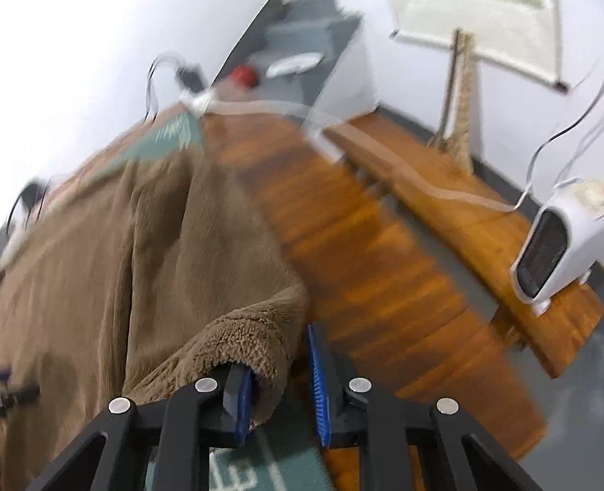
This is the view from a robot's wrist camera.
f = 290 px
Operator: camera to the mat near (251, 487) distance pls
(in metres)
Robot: 0.106 metres
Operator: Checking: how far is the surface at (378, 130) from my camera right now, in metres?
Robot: 0.822 metres
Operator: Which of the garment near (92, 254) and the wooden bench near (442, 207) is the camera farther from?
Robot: The wooden bench
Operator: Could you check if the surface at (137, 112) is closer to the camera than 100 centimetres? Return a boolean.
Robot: False
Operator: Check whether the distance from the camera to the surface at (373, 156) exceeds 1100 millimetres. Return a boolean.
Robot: False
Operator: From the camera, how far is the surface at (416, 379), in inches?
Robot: 5.2 inches
